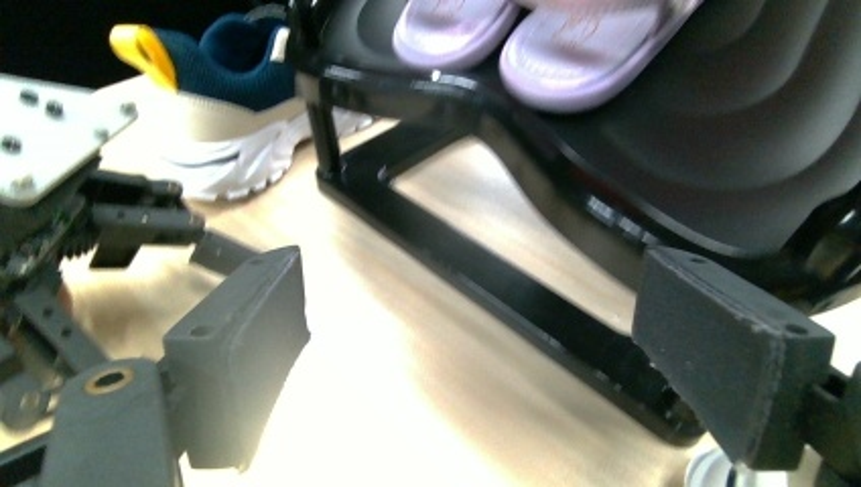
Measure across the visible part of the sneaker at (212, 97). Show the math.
Real size ≈ 11.1 cm
Edges: (200, 41), (234, 197)
Size in the image = √((234 − 200)² + (197 − 41)²) = 160 px
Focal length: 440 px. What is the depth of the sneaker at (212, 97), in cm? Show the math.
Depth = focal length × real size ÷ size in the image = 440 × 11.1 ÷ 160 = 30.5 cm
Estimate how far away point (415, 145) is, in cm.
32.3
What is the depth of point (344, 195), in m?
0.29
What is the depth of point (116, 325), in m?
0.24
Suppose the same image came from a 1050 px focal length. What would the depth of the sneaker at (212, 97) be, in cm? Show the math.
Depth = focal length × real size ÷ size in the image = 1050 × 11.1 ÷ 160 = 72.8 cm
